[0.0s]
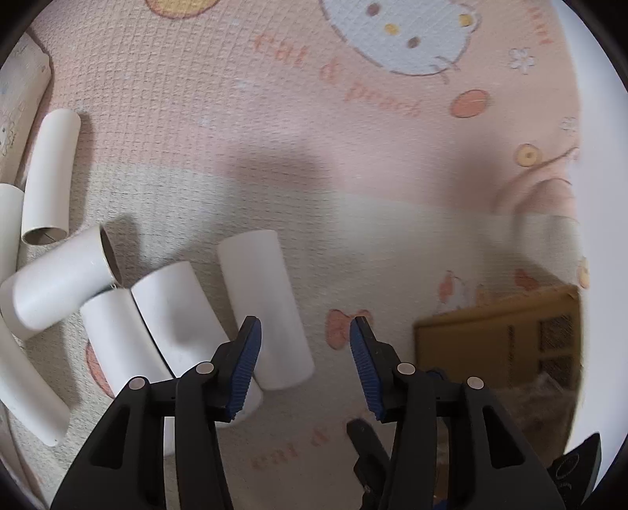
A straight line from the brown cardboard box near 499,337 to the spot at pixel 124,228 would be 31.8 cm long.
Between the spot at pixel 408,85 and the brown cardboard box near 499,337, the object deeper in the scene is the spot at pixel 408,85.
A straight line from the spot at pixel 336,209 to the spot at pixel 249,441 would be 22.3 cm long.
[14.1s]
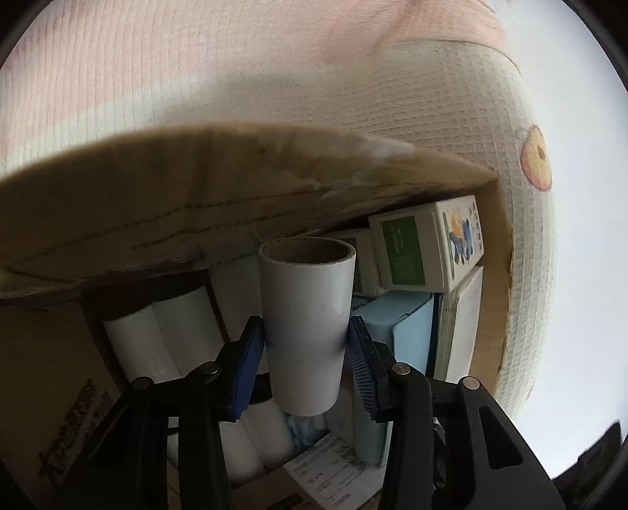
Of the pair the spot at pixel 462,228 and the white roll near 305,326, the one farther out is the spot at pixel 462,228.
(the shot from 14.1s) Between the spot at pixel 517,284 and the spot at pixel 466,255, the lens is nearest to the spot at pixel 466,255.
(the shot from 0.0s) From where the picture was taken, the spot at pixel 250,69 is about 15.2 cm away.
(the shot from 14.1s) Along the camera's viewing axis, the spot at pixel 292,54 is 20.6 cm out.
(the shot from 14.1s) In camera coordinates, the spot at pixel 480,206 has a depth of 15.7 cm.
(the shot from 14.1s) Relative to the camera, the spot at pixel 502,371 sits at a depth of 16.8 cm.
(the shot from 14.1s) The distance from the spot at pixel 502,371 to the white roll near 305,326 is 22.4 cm.
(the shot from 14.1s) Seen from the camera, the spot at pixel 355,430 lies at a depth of 16.0 cm.
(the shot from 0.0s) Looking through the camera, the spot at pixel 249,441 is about 14.5 cm away.
